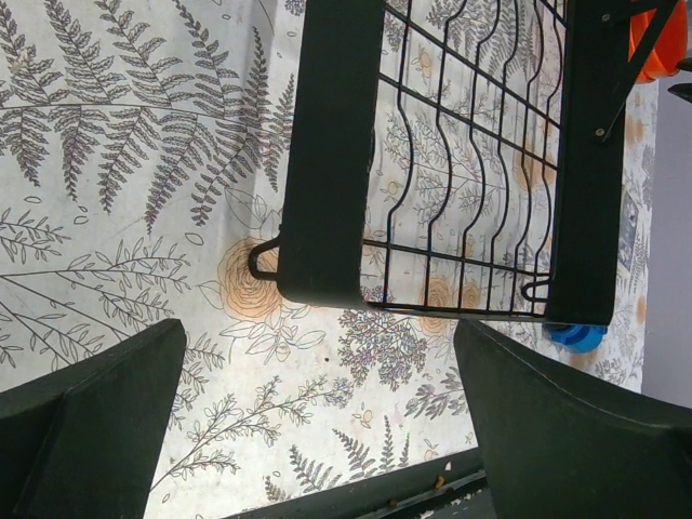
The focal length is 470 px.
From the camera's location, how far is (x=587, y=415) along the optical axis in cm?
7.6

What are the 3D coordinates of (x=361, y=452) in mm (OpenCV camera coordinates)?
(9, 115, 275)

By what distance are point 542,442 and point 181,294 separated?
0.154 meters

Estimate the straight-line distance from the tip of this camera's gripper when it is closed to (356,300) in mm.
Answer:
24

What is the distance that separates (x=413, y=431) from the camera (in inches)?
12.18

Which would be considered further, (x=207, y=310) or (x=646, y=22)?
(x=646, y=22)

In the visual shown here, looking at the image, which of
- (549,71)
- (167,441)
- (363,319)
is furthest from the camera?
(549,71)

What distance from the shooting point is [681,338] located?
26.45 inches

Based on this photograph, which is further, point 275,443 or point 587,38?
point 587,38

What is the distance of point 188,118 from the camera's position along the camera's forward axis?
7.86 inches

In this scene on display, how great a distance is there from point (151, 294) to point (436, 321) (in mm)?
198

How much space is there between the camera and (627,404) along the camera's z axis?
7.7cm

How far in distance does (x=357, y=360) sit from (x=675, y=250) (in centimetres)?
62.5

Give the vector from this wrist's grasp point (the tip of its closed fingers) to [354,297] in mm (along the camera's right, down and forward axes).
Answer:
(11, -6, 19)

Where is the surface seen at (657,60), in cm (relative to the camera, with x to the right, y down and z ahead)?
(28.3, -18.1, 43.2)

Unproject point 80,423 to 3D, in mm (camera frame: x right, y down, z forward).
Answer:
(-49, 30, 83)

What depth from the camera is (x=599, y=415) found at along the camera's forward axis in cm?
7.3

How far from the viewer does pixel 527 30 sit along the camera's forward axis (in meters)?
0.407

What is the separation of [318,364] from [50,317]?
0.435 ft

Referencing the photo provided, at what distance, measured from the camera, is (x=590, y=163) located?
0.383 meters

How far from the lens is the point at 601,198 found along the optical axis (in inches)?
14.73

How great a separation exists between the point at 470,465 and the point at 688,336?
0.491 metres

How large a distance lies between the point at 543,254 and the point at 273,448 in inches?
12.34

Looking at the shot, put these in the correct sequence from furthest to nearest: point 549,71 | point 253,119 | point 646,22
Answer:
point 549,71 → point 646,22 → point 253,119

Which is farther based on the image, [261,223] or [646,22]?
[646,22]

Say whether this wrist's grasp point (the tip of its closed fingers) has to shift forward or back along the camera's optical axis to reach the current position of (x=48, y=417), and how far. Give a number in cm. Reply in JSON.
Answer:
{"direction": "back", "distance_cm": 7.6}

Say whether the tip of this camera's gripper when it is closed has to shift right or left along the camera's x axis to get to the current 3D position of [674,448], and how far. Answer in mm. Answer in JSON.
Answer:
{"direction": "right", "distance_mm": 48}
